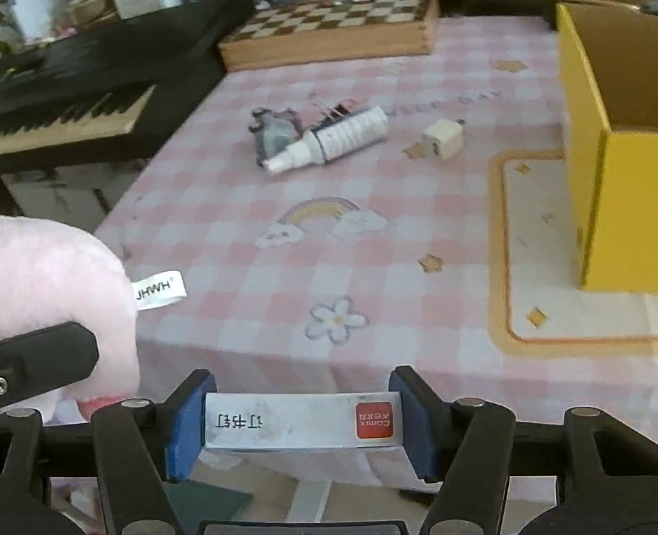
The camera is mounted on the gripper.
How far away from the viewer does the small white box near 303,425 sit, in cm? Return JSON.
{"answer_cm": 11.8}
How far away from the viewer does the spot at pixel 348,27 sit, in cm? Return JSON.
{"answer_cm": 61.2}
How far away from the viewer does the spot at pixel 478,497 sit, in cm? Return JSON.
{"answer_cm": 6.5}
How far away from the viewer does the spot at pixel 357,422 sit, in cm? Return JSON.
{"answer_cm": 11.9}
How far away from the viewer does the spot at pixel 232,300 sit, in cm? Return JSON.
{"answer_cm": 37.3}
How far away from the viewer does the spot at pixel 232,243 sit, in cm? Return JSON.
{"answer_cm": 42.0}
